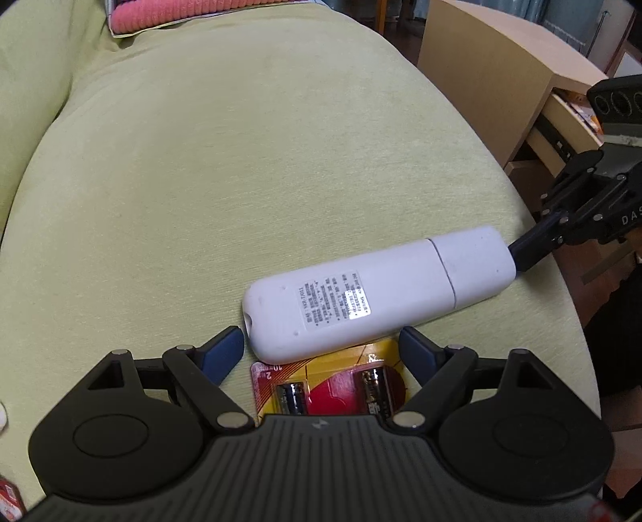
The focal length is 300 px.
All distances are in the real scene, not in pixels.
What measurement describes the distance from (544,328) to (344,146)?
217 millimetres

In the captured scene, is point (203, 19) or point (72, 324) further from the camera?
point (203, 19)

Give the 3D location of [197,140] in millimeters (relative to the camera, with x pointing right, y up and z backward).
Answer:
(-117, 109, -243)

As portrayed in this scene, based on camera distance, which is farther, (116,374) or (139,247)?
(139,247)

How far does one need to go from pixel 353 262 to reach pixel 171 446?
134mm

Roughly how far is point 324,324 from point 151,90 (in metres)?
0.371

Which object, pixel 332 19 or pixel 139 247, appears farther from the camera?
pixel 332 19

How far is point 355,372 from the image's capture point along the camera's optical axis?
152mm

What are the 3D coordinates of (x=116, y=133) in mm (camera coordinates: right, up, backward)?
(-238, 144, -259)

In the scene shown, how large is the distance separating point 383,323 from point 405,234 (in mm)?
72

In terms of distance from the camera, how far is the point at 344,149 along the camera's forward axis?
0.773 ft

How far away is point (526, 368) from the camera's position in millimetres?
76

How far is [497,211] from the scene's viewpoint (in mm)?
215

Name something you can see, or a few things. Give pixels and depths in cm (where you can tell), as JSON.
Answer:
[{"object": "white remote", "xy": [372, 297], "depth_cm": 15.8}, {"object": "wooden cabinet", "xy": [493, 80]}, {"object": "green sofa cushion", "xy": [240, 160], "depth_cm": 22.9}, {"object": "open drawer", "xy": [562, 133]}, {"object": "pink cushion", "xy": [180, 12]}]

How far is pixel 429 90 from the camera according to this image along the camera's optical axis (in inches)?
11.52

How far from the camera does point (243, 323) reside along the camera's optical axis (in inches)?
6.70

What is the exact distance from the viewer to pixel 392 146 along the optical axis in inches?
9.45

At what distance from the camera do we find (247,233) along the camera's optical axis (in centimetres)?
19.8
